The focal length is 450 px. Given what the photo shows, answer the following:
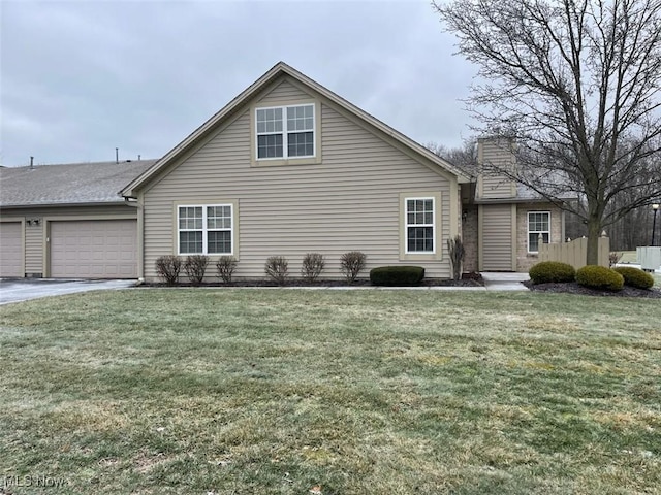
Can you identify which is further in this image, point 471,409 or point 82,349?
point 82,349

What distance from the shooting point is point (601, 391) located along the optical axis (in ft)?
12.9

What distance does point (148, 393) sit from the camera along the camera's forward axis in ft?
13.0

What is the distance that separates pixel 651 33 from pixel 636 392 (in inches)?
438

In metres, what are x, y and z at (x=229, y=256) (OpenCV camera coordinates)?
(-3.06, 0.27, 13.66)

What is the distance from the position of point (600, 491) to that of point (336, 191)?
1111 cm

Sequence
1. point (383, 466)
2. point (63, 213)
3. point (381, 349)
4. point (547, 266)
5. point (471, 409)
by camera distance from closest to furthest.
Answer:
1. point (383, 466)
2. point (471, 409)
3. point (381, 349)
4. point (547, 266)
5. point (63, 213)

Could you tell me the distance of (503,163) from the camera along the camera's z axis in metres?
17.1

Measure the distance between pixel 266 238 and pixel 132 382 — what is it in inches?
369

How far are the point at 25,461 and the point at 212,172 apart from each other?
38.5 feet

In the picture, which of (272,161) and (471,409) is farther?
(272,161)

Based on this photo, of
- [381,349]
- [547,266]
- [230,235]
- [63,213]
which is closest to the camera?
[381,349]

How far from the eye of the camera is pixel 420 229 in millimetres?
12602

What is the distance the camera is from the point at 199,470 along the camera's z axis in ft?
8.68

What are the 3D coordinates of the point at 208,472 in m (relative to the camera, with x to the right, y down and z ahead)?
(-0.72, 1.32, 2.62)

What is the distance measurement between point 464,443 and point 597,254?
11625mm

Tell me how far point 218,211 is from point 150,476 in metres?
11.7

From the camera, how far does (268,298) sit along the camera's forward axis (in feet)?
32.0

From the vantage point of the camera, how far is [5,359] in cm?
513

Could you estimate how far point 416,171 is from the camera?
12.5 meters

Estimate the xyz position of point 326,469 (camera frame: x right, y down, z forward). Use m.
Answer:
(-0.02, 1.30, 2.62)

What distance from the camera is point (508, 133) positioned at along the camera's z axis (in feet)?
41.8

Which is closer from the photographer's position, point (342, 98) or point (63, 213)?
point (342, 98)
